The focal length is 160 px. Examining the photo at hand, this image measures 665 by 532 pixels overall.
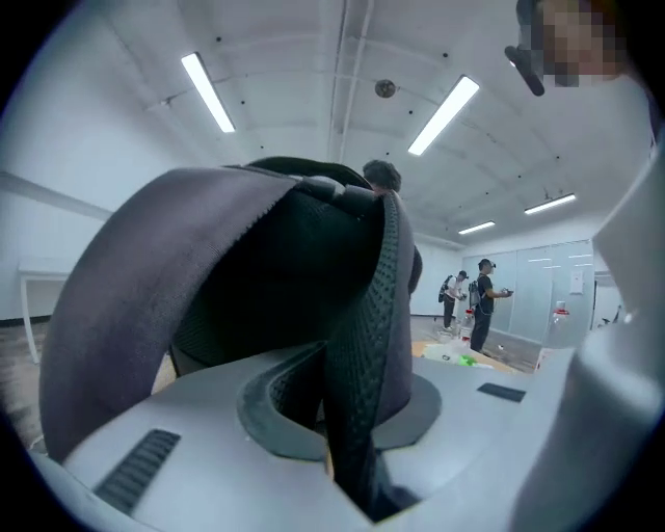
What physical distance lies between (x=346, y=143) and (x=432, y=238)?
4.20 metres

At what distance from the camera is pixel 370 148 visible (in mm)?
2676

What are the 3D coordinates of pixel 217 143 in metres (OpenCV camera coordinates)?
(-2.330, -2.448, 2.258)

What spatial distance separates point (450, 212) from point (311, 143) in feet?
16.27

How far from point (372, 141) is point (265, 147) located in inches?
84.05

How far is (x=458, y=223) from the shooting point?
4895 millimetres

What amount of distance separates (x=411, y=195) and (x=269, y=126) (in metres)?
3.99

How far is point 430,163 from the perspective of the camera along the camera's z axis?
274.8 centimetres

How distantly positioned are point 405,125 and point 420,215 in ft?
11.27

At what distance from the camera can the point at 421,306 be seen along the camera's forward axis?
16.440 feet

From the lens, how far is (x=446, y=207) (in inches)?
169.01

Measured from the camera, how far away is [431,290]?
5.05m

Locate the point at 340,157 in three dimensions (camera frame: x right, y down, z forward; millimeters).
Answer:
(137, -2191, 2825)

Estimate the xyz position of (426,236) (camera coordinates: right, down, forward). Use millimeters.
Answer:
(3198, -994, 4911)

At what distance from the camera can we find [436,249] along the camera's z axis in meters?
5.06

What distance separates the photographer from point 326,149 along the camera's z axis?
2.63 metres

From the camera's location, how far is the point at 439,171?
292.7 centimetres
